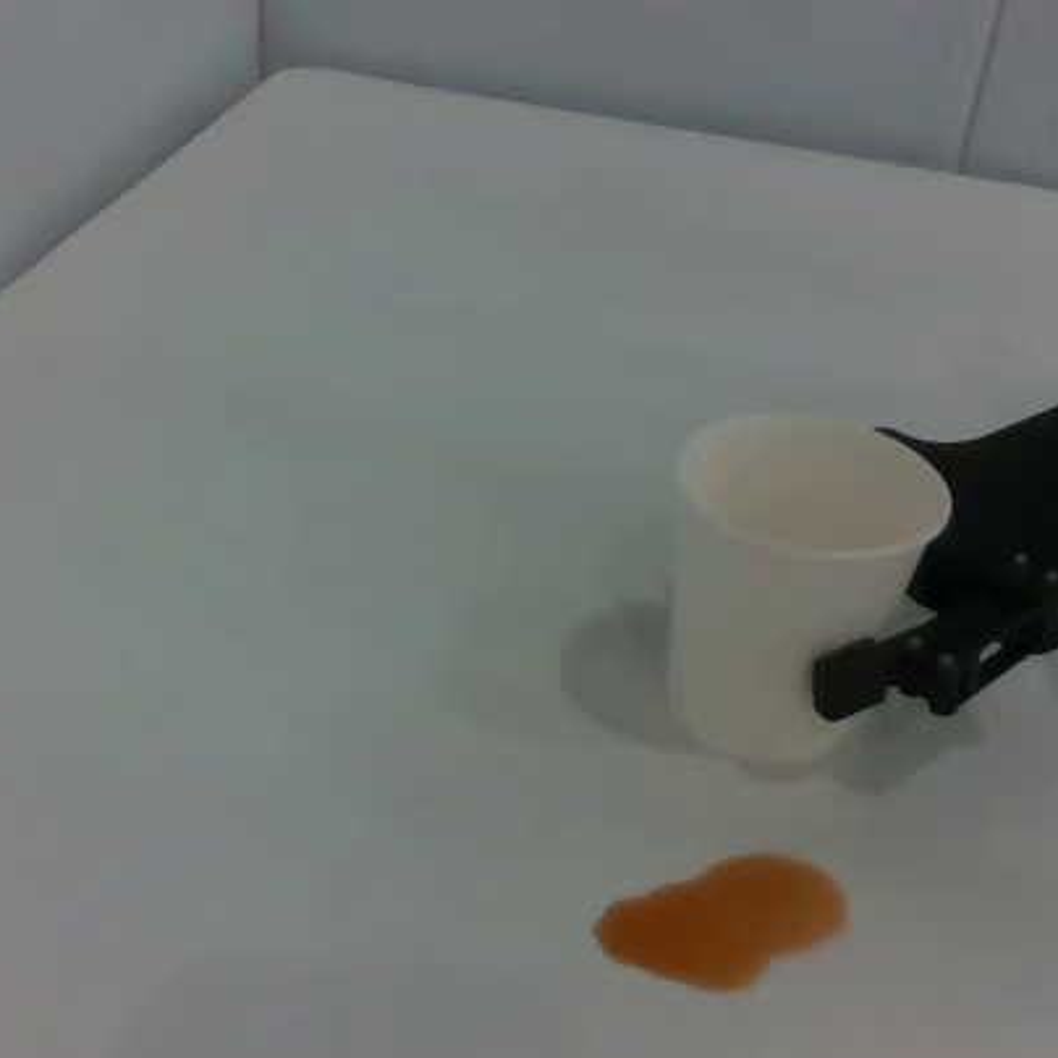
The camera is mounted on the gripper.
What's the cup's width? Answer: Approximately 6.3 cm
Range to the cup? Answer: Approximately 42.3 cm
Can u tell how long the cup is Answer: Approximately 10.1 cm
